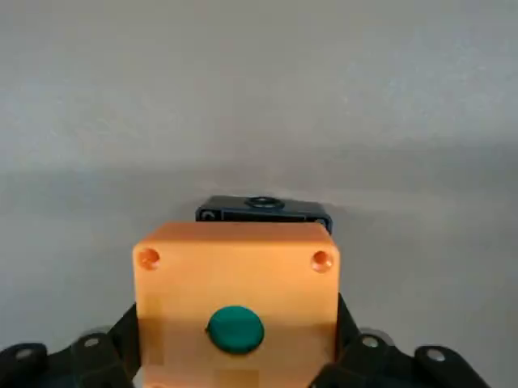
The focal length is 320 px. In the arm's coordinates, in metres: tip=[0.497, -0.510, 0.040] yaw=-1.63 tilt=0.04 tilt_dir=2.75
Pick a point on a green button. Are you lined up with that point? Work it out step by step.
Green button: pixel (235, 330)
Where the gripper would land: (243, 300)
Error right in the image ≈ 0.001 m
Error up in the image ≈ 0.008 m (as if seen from straight overhead; perspective puts the point's pixel below the landing spot)
Image right, in the arm's axes = (cos(yaw), sin(yaw)) = (cos(-1.63), sin(-1.63)) = (-0.059, -0.998)
Image up, in the arm's axes = (-sin(yaw), cos(yaw)) = (0.998, -0.059)
Move = error right × image right + error up × image up = 0.001 × (-0.059, -0.998) + 0.008 × (0.998, -0.059) = (0.008, -0.001) m
Target = tip + move = (0.497, -0.510) + (0.008, -0.001) = (0.505, -0.511) m
Length of the move = √(0.008² + (-0.001)²) = 0.008 m
Lined up (within 0.02 m)? 0.008 < 0.02, so yes
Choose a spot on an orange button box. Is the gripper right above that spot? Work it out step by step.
Orange button box: pixel (235, 302)
Where the gripper would land: (243, 300)
Error right in the image ≈ 0.001 m
Error up in the image ≈ 0.019 m
Image right, in the arm's axes = (cos(yaw), sin(yaw)) = (cos(-1.63), sin(-1.63)) = (-0.059, -0.998)
Image up, in the arm's axes = (-sin(yaw), cos(yaw)) = (0.998, -0.059)
Move = error right × image right + error up × image up = 0.001 × (-0.059, -0.998) + 0.019 × (0.998, -0.059) = (0.019, -0.002) m
Target = tip + move = (0.497, -0.510) + (0.019, -0.002) = (0.516, -0.512) m
Length of the move = √(0.019² + (-0.002)²) = 0.019 m
Lined up (within 0.02 m)? 0.019 < 0.02, so yes
